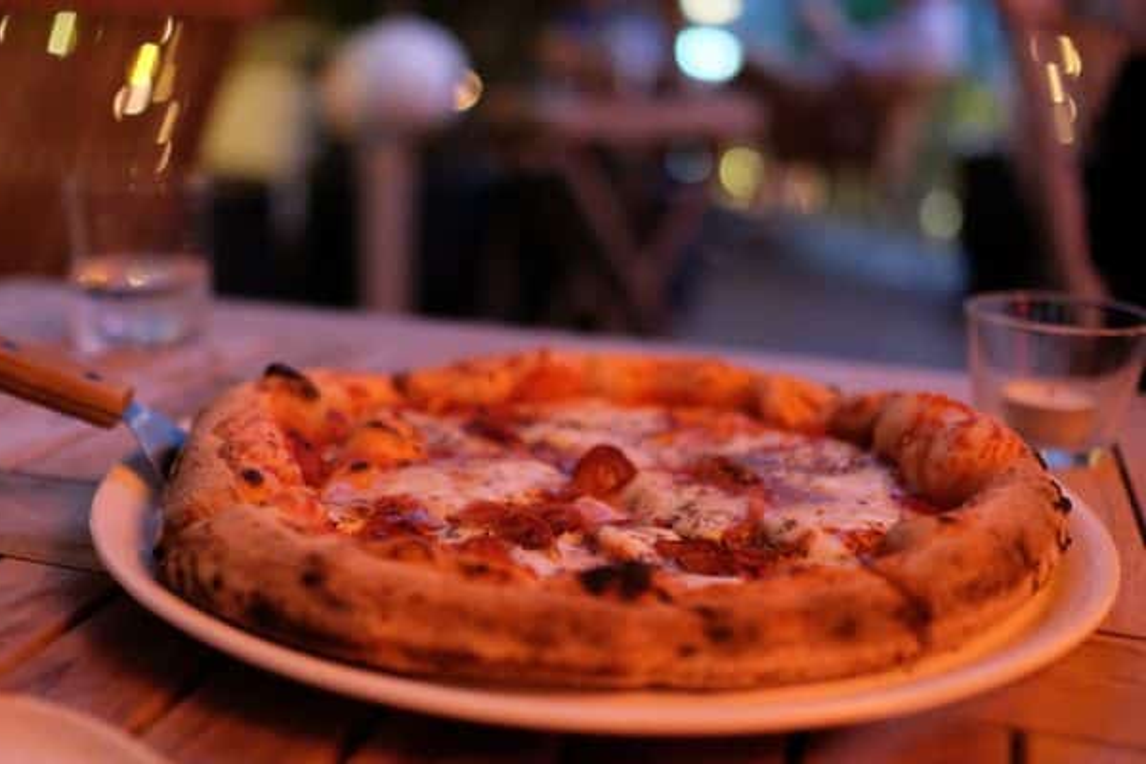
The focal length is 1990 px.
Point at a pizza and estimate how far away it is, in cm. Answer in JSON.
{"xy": [608, 518], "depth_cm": 66.4}
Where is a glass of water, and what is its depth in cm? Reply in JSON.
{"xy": [136, 260], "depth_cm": 106.0}
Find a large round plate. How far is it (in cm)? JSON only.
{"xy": [640, 709], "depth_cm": 54.4}
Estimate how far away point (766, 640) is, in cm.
55.7
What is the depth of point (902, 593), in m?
0.574
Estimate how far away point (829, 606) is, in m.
0.565
